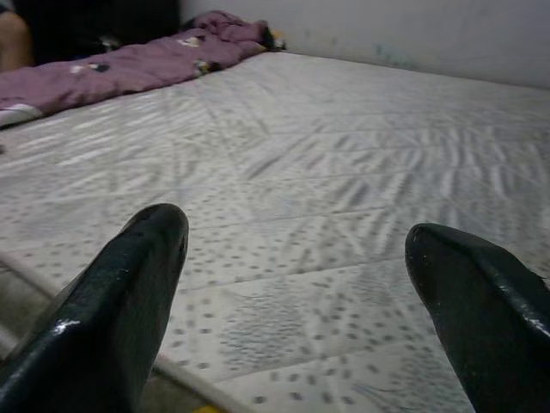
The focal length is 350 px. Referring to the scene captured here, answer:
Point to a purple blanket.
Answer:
(130, 64)

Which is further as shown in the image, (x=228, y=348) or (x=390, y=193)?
(x=390, y=193)

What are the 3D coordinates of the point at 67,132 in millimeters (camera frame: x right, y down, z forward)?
(-414, -144, 689)

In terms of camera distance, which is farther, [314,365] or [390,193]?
[390,193]

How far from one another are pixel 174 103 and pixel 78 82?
0.265m

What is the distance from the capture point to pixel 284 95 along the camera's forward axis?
37.20 inches

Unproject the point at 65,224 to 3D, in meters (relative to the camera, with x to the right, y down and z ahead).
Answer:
(-0.264, 0.023, 0.436)

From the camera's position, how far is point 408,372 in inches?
11.17

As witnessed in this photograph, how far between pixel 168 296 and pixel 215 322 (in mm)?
247

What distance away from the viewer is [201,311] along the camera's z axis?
32.8 centimetres

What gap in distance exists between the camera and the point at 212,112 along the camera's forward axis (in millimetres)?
816

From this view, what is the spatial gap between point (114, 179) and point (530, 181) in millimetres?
681

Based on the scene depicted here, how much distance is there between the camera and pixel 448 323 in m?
0.081

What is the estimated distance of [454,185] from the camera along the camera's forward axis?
1.845ft

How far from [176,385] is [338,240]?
0.784 feet

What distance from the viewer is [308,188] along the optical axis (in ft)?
1.737

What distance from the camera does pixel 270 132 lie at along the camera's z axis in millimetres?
723

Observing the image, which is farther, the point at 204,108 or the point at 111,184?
the point at 204,108
